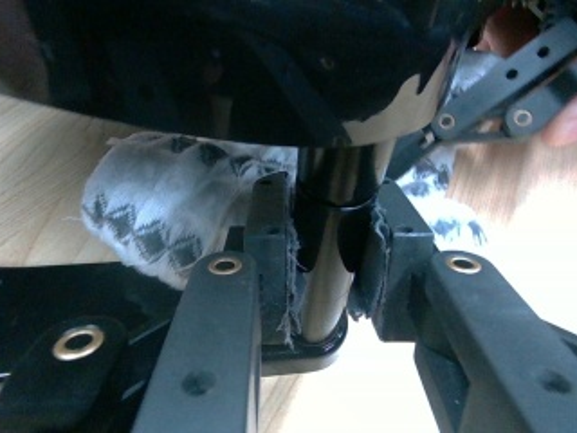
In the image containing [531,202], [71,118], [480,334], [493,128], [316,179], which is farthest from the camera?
[71,118]

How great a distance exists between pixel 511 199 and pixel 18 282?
200 millimetres

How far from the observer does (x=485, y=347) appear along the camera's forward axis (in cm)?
5.5

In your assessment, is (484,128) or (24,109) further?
(24,109)

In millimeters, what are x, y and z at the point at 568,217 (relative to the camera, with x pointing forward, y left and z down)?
(173, -127, 0)

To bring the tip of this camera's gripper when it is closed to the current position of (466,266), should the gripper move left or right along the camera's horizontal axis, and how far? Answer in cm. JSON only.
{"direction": "right", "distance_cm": 2.3}

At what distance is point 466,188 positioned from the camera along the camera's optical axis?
0.18 meters

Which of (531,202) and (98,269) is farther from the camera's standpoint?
(531,202)

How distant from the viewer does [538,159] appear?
7.70 inches

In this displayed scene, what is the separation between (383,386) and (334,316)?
1.63 inches

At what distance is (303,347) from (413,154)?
0.08m

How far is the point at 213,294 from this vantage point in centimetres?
6.7

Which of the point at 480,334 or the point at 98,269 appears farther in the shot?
the point at 98,269

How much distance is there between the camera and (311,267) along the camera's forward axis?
92 millimetres

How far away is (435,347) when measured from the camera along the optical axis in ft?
0.24

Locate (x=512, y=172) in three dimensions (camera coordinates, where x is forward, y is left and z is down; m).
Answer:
(0.189, -0.110, -0.022)

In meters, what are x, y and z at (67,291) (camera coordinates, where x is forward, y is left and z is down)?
(0.129, 0.073, 0.025)

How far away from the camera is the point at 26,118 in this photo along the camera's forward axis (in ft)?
0.66

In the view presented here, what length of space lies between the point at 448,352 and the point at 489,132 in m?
0.09

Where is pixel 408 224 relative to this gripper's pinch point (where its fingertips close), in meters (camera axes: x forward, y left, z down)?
(-0.032, -0.013, -0.006)

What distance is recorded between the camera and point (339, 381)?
0.13 meters

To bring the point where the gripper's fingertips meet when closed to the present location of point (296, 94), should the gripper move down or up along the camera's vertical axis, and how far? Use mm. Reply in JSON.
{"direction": "up", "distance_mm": 25}

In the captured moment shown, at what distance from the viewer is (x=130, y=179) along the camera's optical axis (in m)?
0.12

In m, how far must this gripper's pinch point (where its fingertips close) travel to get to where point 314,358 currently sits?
0.04

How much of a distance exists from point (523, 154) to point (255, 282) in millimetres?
184

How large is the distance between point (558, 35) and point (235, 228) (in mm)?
118

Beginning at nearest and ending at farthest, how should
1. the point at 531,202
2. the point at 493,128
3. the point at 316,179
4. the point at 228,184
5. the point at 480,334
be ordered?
the point at 480,334 → the point at 316,179 → the point at 228,184 → the point at 493,128 → the point at 531,202
